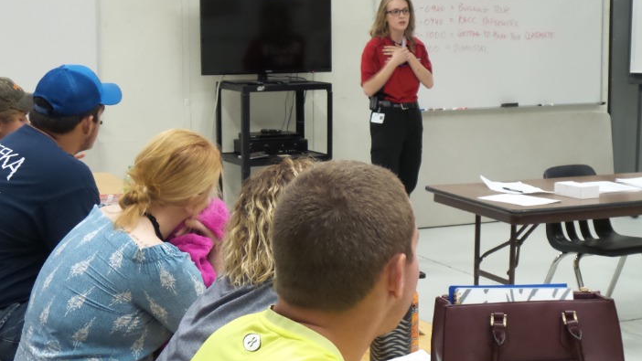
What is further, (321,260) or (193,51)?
(193,51)

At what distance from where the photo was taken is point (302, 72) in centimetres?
606

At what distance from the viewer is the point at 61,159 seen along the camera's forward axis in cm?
252

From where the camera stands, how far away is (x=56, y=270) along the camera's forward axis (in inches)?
79.5

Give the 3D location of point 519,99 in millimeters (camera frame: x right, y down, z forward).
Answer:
(1625, -665, 6976)

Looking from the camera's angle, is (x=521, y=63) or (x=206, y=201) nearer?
(x=206, y=201)

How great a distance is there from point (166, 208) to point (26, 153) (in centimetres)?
63

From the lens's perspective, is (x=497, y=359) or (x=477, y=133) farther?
(x=477, y=133)

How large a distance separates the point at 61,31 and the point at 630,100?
4809mm

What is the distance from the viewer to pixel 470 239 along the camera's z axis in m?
6.45

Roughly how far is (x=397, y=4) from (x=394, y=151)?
2.90 feet

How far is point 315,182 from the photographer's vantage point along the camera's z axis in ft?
3.77

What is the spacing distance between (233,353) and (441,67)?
5.67m

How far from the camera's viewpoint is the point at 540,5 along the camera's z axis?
694 cm

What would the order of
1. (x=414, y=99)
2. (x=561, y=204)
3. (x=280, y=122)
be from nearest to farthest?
(x=561, y=204), (x=414, y=99), (x=280, y=122)

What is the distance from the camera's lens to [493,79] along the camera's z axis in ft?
22.4

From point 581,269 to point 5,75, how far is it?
12.6 feet

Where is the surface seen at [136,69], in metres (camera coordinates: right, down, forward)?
(-1.24, -0.74, 5.73)

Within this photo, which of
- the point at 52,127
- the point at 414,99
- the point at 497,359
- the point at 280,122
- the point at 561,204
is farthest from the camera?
the point at 280,122

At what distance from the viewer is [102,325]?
1999 mm

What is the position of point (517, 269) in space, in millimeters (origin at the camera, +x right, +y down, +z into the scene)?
(1271, 575, 5532)

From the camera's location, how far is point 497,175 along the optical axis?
23.1ft

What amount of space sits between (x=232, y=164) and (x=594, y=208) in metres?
3.02
